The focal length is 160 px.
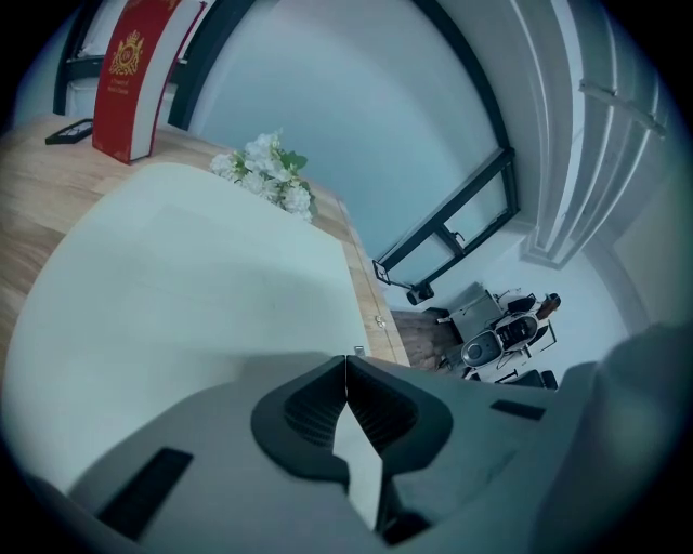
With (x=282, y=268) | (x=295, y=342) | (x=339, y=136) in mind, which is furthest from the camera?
(x=339, y=136)

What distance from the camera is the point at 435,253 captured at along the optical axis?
5.393 ft

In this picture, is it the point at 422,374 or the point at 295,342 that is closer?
the point at 422,374

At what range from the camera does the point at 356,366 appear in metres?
0.092

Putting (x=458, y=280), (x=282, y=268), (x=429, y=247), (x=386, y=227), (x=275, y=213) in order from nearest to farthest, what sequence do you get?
(x=282, y=268) → (x=275, y=213) → (x=386, y=227) → (x=429, y=247) → (x=458, y=280)

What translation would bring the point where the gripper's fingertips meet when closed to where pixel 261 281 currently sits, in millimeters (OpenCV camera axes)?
(-72, -50, 8)

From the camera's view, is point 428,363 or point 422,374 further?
point 428,363

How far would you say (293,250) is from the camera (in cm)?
14.6

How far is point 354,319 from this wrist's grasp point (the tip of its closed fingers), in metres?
0.039

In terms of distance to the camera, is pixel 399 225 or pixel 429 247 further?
pixel 429 247

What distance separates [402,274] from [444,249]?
0.544 meters

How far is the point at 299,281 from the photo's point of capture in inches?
5.32

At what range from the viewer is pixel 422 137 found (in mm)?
711

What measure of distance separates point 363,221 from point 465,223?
1100 millimetres

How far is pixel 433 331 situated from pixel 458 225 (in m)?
1.446

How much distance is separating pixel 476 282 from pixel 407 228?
1.534 meters

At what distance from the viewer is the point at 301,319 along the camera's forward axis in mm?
122

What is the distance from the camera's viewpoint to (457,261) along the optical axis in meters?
1.797

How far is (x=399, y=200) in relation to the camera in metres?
1.045

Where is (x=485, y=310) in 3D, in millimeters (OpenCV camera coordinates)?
(1976, 464, 1869)

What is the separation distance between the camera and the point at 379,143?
71.6cm

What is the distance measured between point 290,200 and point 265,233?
0.103 meters

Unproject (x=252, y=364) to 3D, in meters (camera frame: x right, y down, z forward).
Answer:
(-0.061, 0.058, 0.093)

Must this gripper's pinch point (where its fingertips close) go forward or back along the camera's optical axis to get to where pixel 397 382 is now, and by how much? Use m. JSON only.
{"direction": "back", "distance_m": 0.043}

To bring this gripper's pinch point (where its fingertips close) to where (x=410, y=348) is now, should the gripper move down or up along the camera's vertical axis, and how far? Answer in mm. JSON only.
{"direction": "down", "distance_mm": 705}

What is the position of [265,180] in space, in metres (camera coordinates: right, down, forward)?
(-0.112, -0.138, 0.199)

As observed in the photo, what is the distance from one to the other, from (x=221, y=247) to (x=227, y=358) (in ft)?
0.276
